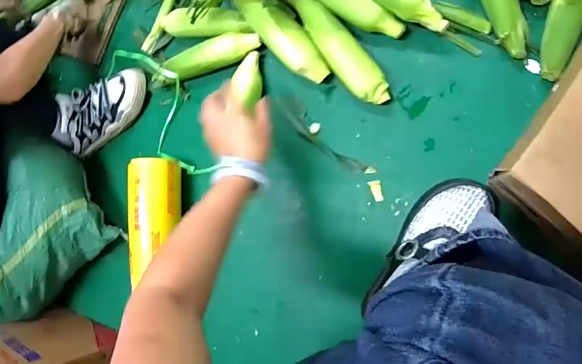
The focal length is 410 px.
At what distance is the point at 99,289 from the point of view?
0.797m

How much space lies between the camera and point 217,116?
540 millimetres

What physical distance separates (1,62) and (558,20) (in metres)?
0.857

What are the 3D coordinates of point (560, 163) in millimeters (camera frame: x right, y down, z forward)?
(260, -17, 334)

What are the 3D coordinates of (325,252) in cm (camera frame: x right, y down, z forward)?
(5.3, 11.0, 63.1)

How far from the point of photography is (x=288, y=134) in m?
0.663

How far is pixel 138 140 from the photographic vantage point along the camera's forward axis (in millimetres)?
775

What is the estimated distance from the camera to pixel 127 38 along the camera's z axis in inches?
31.60

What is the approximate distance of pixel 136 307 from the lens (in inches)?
12.05

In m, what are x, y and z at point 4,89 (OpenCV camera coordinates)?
(-0.465, -0.144, 0.529)

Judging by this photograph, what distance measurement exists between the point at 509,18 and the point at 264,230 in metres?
0.514

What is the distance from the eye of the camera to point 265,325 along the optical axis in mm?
660

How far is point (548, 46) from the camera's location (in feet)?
1.571

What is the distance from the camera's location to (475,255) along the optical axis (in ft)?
1.174
